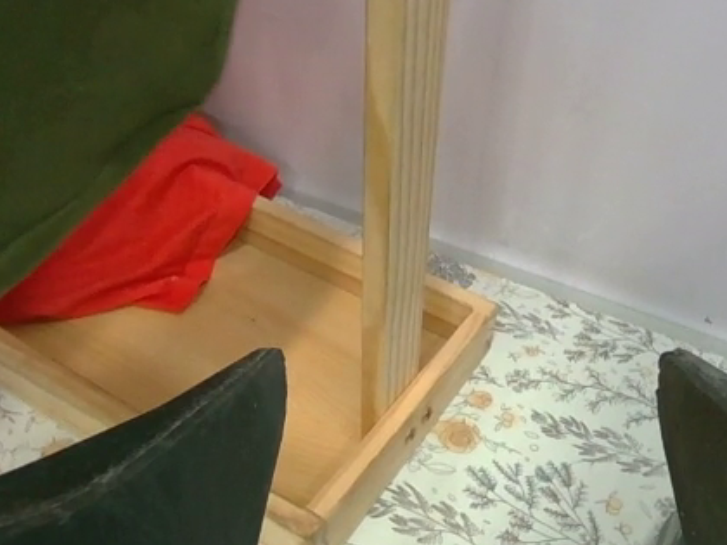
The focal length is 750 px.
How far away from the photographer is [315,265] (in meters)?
0.659

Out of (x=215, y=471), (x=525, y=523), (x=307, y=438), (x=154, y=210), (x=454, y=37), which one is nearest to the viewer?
(x=215, y=471)

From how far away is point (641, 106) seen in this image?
555 mm

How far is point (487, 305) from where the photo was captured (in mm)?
575

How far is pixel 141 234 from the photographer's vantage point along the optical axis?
2.133 feet

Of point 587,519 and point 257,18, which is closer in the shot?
point 587,519

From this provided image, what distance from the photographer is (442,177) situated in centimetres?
68.9

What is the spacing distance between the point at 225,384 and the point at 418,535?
40.3 cm

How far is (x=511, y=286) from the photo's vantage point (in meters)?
0.671

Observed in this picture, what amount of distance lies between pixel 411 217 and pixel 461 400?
215mm

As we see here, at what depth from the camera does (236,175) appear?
2.293 ft

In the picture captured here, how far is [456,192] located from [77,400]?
1.175 ft

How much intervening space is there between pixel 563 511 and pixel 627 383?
13.6cm

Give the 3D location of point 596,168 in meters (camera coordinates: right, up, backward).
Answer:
(0.194, 0.087, -0.605)

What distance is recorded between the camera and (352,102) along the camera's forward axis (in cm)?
68.5

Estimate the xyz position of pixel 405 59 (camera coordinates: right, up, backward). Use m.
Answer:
(0.020, 0.094, -0.333)

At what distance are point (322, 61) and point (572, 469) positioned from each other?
1.326 ft

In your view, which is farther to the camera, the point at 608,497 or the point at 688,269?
the point at 688,269

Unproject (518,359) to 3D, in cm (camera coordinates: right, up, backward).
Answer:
(12.8, -7.1, -60.3)

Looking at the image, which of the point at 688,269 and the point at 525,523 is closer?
the point at 525,523

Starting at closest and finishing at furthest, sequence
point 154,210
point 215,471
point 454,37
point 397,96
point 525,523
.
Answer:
1. point 215,471
2. point 397,96
3. point 525,523
4. point 454,37
5. point 154,210

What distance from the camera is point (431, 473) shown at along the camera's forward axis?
524mm

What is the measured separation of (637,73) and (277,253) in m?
0.337
